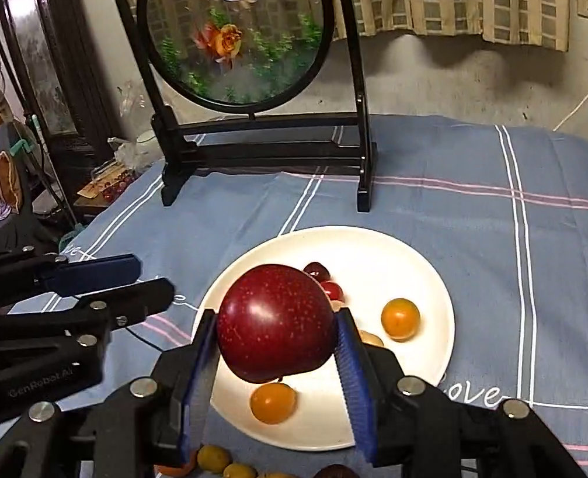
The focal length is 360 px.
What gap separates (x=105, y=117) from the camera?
144.9 centimetres

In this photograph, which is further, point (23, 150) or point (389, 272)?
point (23, 150)

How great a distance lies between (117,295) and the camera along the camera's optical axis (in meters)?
0.15

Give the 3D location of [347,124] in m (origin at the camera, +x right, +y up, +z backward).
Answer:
(0.076, 0.159, -0.480)

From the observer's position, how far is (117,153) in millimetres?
1306

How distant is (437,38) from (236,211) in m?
0.81

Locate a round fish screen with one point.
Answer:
(234, 16)

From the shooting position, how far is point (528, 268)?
0.34m

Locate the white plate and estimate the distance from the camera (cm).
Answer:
(422,357), 29.9 cm

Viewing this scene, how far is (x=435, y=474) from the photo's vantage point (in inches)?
1.98

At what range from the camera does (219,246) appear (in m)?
0.48

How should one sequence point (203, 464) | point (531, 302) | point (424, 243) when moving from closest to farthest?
point (203, 464), point (531, 302), point (424, 243)

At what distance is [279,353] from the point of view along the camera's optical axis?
101 mm

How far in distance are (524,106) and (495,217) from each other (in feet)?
2.49

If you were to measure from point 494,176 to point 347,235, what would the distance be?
0.803 ft

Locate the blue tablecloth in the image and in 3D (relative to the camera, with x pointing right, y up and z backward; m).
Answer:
(546, 267), at (0.285, -0.034, -0.331)

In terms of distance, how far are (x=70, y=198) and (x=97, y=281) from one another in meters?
1.92

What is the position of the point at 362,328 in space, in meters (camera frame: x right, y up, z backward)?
(0.068, -0.089, -0.345)

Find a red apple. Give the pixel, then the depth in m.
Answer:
(275,322), 0.101 m

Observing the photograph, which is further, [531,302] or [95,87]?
[95,87]

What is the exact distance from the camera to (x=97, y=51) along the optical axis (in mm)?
1323
